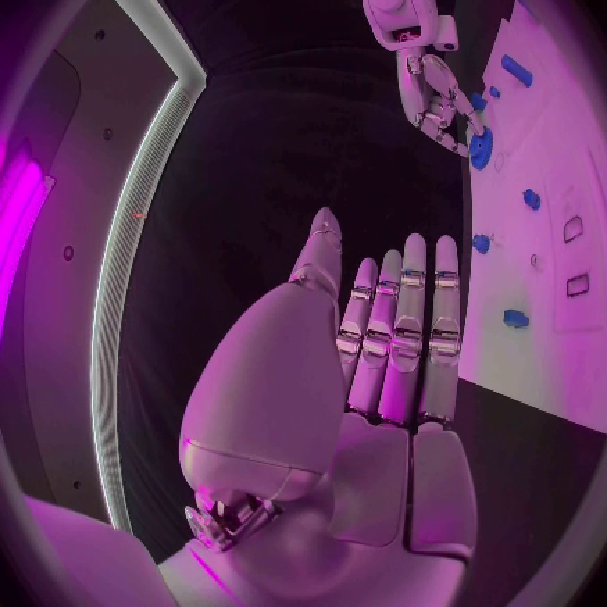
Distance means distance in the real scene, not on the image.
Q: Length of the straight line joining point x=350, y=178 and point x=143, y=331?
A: Approximately 1.106 m.
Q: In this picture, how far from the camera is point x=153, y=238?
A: Approximately 0.907 m.
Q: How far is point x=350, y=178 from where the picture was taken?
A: Approximately 0.552 m.
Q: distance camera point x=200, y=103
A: Approximately 1.156 m.
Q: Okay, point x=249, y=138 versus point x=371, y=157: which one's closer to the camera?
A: Point x=371, y=157.
